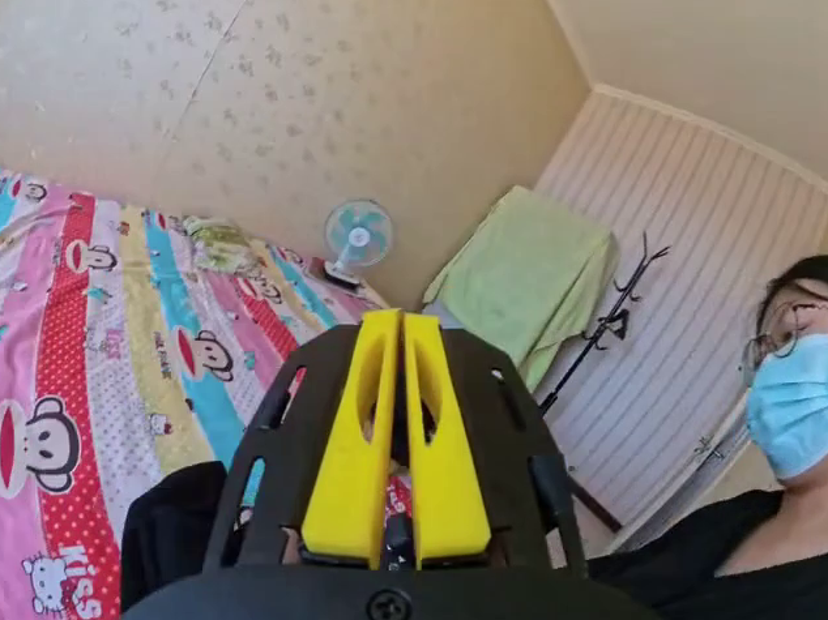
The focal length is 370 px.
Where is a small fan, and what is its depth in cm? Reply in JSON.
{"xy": [359, 232], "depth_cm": 173.0}
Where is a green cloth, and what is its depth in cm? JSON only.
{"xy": [533, 272], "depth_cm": 231.6}
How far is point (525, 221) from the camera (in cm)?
243.0
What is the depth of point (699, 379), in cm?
191.5
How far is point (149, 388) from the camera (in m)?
0.63
